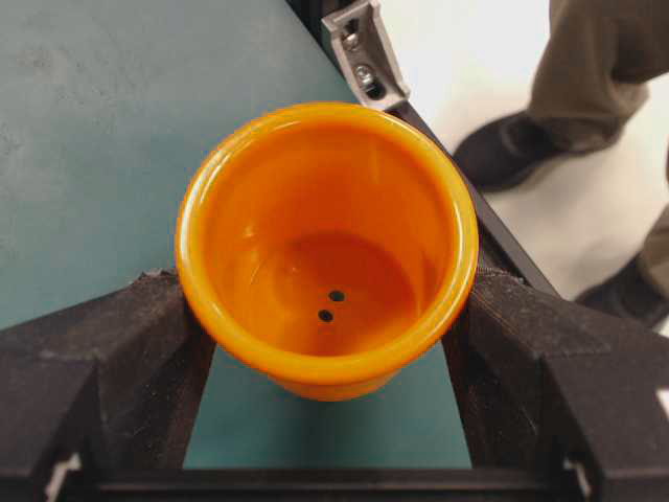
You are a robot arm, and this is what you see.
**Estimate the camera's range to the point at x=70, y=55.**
Maybe 0.233 meters.

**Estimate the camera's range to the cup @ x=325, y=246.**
Maybe 0.167 meters.

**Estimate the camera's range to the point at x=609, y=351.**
Maybe 0.091 meters.

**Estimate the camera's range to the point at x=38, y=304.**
Maybe 0.198 meters.

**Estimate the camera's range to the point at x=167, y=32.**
Maybe 0.234 meters.

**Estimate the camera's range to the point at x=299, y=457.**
Maybe 0.181 meters.

